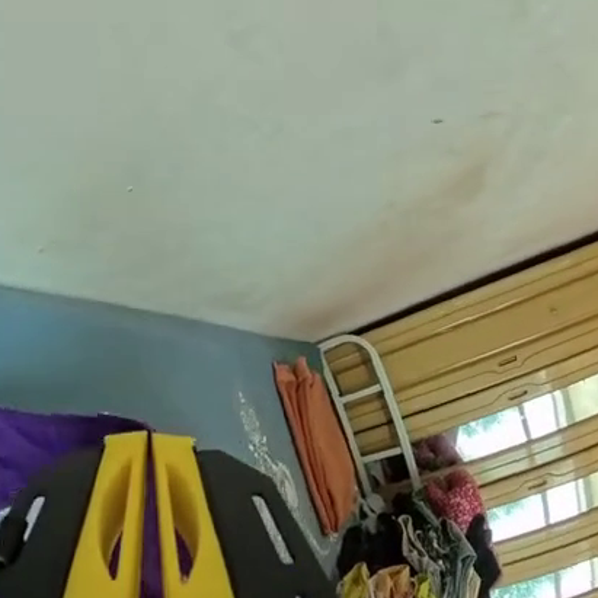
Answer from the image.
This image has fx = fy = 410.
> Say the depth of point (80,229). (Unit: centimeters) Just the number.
31.7
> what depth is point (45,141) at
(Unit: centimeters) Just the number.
22.2
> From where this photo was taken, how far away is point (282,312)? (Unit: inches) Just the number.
36.2
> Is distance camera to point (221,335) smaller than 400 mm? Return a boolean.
False
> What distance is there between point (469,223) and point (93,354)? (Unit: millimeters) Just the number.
745
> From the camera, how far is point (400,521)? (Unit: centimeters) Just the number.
106.4
